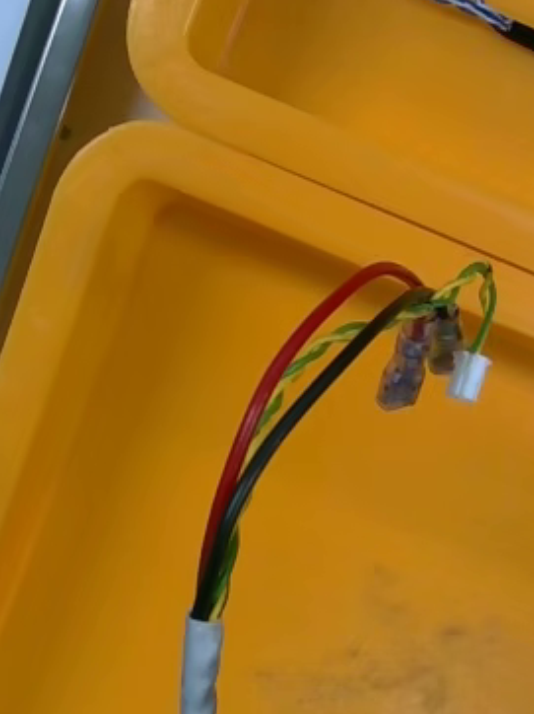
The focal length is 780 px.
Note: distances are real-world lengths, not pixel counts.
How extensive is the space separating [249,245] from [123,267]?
0.04m

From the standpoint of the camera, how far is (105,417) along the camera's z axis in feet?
0.93

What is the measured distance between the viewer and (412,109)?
10.46 inches

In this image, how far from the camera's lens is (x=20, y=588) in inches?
11.73

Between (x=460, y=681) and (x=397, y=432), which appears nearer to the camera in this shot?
(x=397, y=432)

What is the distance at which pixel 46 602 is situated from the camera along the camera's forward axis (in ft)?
0.98

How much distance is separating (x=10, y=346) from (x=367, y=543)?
15.5cm

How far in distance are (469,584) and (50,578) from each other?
0.16m

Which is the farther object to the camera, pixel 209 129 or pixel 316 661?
pixel 316 661

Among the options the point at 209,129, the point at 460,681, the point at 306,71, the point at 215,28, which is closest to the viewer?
the point at 209,129

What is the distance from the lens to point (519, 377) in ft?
0.93

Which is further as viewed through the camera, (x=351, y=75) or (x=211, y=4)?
(x=351, y=75)

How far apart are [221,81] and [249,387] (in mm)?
116

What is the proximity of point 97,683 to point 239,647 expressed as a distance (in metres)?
0.06

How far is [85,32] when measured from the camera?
0.775 ft

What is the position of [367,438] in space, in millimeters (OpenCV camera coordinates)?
(36, 30, 287)

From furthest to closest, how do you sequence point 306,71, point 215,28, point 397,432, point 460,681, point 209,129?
point 460,681 > point 397,432 > point 306,71 > point 215,28 > point 209,129

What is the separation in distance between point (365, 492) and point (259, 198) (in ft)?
0.43

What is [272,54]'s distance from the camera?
261 millimetres

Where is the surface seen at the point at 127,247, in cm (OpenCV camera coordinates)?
(-4.7, -3.6, 25.6)

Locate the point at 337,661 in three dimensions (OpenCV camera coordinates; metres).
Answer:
(0.028, 0.120, 0.304)

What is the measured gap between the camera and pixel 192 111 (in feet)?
0.66

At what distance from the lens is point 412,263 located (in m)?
0.21
